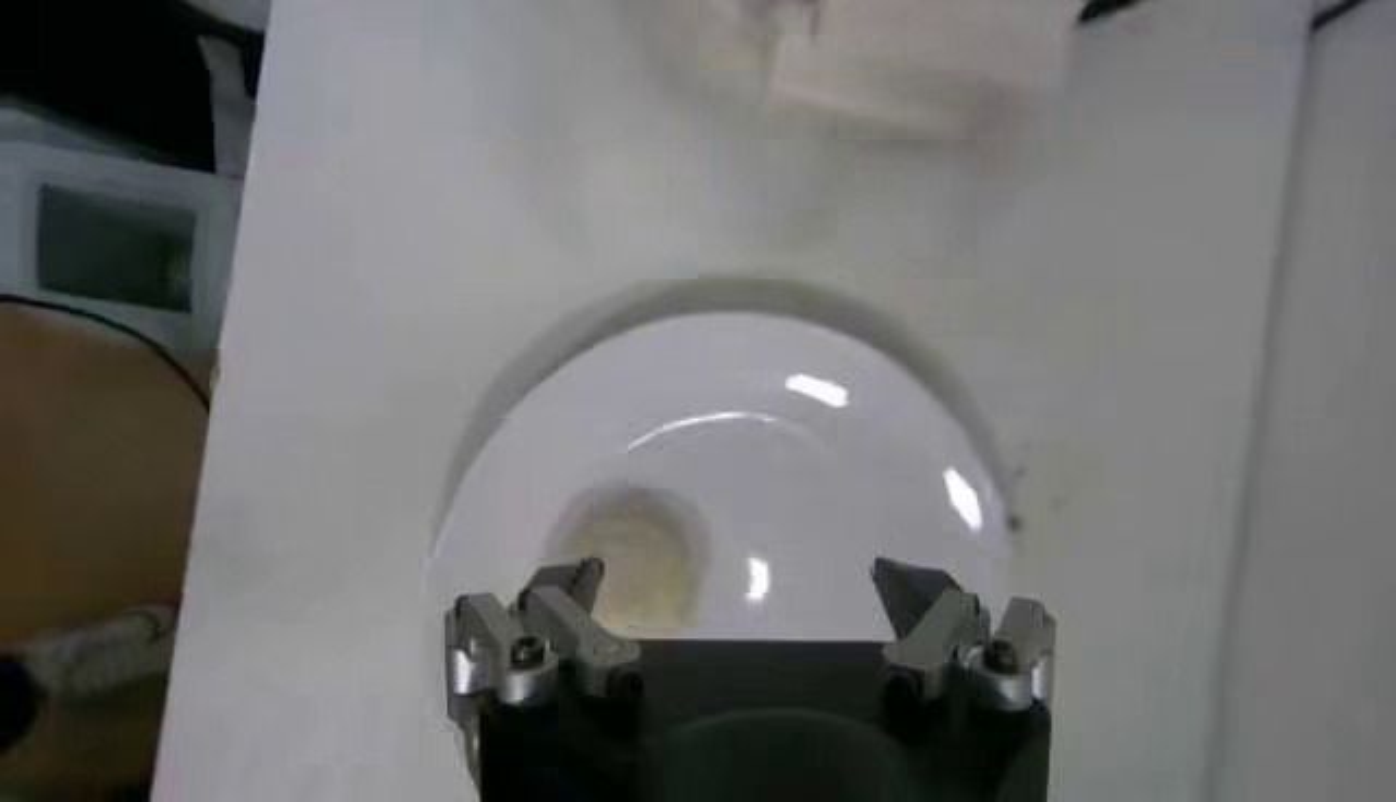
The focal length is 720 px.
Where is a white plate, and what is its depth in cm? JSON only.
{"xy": [733, 450], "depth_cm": 38.3}
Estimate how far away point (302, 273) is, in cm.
36.3
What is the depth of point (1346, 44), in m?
0.420
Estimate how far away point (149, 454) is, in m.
0.838
